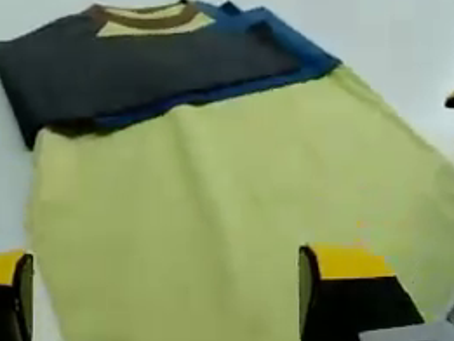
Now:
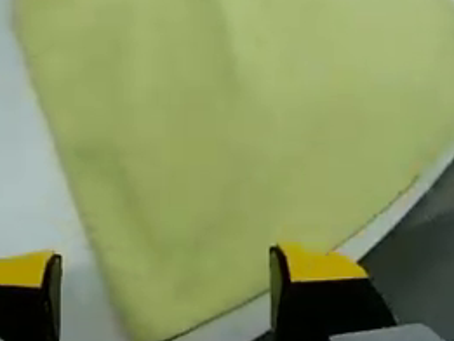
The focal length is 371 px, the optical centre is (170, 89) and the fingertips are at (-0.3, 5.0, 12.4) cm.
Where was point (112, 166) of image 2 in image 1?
out of view
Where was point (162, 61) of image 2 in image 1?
[163, 272]
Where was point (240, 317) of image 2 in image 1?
out of view
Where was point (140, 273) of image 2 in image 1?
out of view
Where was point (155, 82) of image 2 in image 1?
[157, 291]
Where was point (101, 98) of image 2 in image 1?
[108, 305]
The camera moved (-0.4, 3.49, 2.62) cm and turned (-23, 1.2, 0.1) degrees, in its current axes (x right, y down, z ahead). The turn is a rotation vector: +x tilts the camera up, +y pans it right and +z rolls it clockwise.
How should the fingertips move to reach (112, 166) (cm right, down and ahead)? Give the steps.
Match in image 1: out of view, so can't triangulate
Depth ≈ 15.8 cm
Right of the camera = (x - centre x) × depth / focal length = (112 - 170) × 15.8 / 371 = -2.5 cm
Down from the camera = (y - centre y) × depth / focal length = (166 - 89) × 15.8 / 371 = 3.3 cm
From the fingertips = (right, down, depth) - fingertips = (-2.5, 3.3, 15.8) - (-0.3, 5.0, 12.4) = (-2.2, -1.7, 3.4) cm
Would the fingertips close on that exact spot? no
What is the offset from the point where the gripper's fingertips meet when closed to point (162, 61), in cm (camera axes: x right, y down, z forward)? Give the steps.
Match in image 1: (163, 272)
Lens distortion: too large to triangulate
Depth ≈ 18.9 cm
Right of the camera = (x - centre x) × depth / focal length = (162 - 170) × 18.9 / 371 = -0.4 cm
Down from the camera = (y - centre y) × depth / focal length = (61 - 89) × 18.9 / 371 = -1.4 cm
From the fingertips = (right, down, depth) - fingertips = (-0.4, -1.4, 18.9) - (-0.3, 5.0, 12.4) = (-0.1, -6.4, 6.5) cm
Would the fingertips close on that exact spot? no
